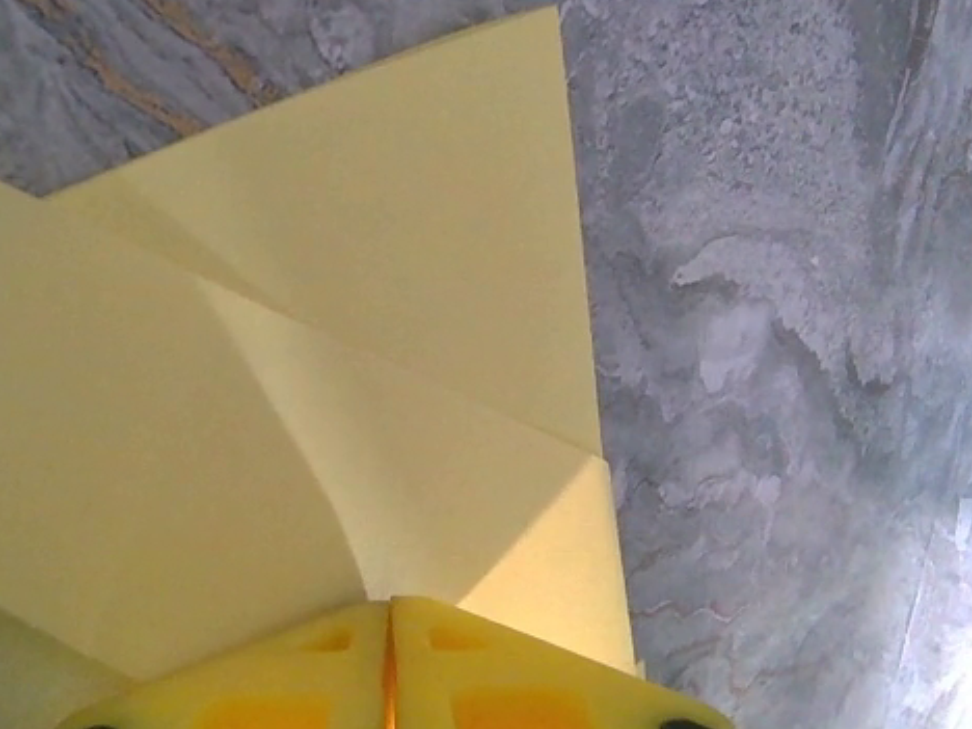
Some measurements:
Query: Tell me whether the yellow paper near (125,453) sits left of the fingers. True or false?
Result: true
